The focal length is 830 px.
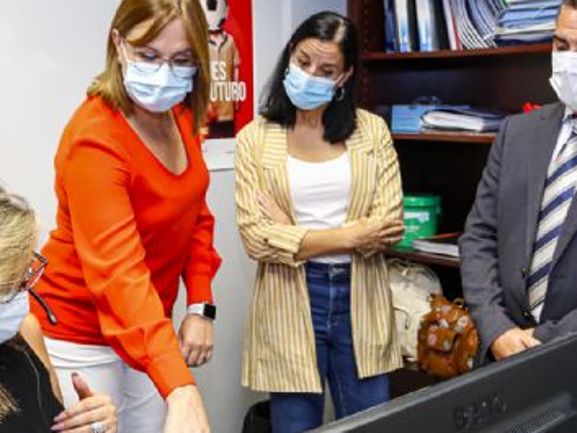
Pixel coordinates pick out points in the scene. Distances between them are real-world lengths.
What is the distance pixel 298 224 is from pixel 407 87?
1.16 meters

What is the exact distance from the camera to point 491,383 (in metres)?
0.82

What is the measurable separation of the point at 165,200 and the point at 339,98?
78 cm

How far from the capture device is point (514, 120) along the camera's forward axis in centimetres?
211

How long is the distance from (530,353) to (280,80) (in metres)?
1.63

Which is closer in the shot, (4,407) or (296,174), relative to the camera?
(4,407)

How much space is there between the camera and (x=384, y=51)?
311cm

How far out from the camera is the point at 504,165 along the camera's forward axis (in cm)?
206

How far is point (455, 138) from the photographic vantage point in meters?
2.80

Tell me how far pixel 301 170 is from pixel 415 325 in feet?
2.64

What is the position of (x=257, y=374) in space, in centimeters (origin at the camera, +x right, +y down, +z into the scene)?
(-9, 45, 235)

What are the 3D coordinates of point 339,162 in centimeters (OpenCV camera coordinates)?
(14, -15, 232)

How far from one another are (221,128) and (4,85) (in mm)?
781

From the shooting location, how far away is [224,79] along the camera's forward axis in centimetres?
291

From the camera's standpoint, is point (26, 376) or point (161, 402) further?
point (161, 402)

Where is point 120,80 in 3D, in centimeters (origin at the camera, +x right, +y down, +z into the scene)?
(-36, -29, 179)

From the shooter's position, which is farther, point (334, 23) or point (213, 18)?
point (213, 18)

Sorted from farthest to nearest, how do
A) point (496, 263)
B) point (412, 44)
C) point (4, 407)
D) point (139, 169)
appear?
point (412, 44) > point (496, 263) > point (139, 169) > point (4, 407)

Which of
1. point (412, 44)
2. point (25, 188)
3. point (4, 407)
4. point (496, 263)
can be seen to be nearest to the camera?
point (4, 407)

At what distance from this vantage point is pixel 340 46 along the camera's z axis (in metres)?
2.30

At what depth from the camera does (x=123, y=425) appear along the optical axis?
6.25 ft

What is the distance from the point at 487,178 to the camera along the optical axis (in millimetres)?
2133

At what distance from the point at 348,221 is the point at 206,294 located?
0.51 m
